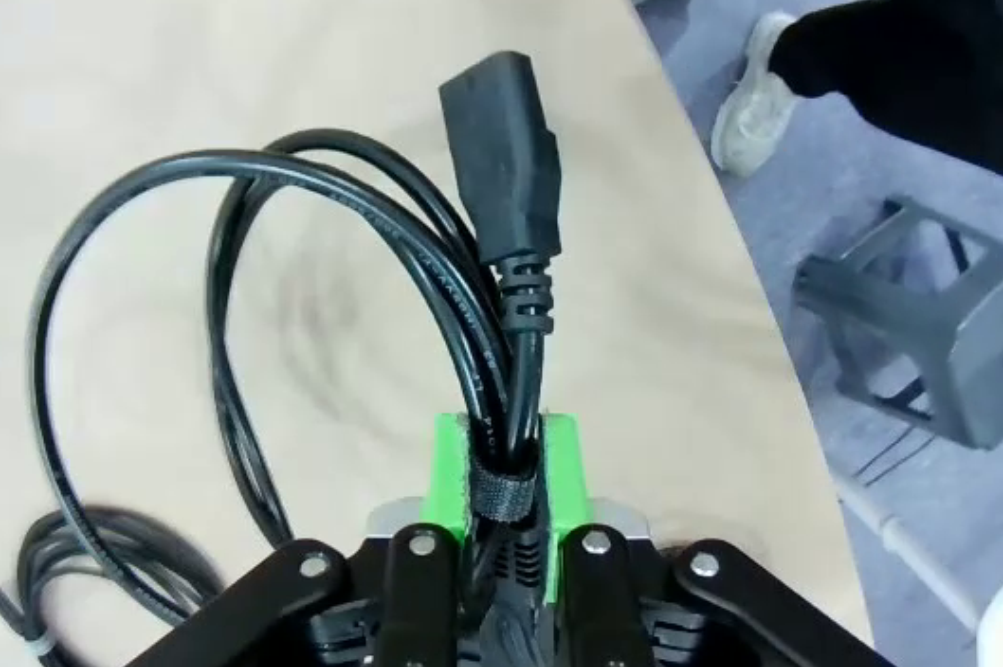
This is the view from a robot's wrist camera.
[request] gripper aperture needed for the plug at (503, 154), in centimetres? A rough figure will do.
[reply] Approximately 2 cm.
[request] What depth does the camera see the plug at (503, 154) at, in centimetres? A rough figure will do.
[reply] Approximately 14 cm.
